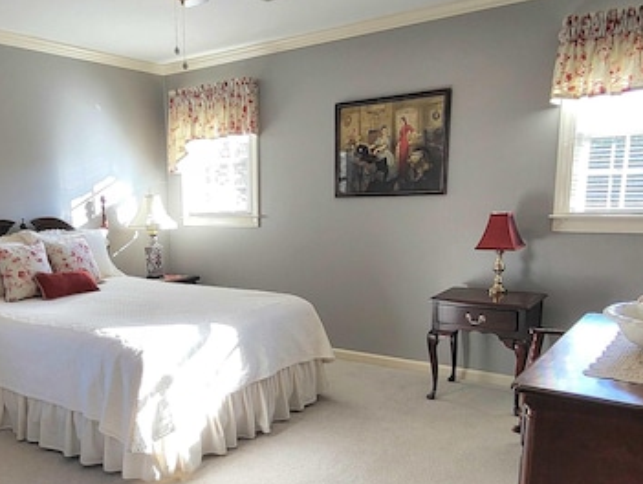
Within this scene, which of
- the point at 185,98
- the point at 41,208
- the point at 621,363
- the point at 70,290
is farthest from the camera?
the point at 185,98

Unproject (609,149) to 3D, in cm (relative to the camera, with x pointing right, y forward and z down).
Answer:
(164, 387, -51)

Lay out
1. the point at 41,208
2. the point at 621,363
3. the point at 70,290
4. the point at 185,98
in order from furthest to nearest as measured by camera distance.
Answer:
the point at 185,98, the point at 41,208, the point at 70,290, the point at 621,363

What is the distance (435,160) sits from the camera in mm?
4340

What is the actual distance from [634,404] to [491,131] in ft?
9.90

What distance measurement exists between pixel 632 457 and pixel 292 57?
403cm

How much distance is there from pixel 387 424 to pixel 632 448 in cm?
215

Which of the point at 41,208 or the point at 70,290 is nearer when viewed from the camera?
the point at 70,290

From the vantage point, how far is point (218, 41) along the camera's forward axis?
4.73 meters

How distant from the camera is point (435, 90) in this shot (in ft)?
14.1

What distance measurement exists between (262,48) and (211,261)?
184 cm

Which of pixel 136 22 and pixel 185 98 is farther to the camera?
pixel 185 98

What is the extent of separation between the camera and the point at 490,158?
4181mm

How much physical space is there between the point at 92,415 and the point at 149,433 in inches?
13.1

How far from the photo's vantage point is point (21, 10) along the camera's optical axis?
362 cm

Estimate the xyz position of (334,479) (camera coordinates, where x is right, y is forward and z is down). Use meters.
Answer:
(0.06, 2.73, 1.13)

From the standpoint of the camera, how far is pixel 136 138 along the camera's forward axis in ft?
16.9

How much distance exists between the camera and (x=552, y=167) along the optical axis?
3.99 meters

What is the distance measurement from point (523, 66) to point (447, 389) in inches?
82.7

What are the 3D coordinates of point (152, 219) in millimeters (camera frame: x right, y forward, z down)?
(-1421, 4798, -191)

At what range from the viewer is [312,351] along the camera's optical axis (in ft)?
12.0

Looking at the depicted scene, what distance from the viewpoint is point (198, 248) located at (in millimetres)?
5373
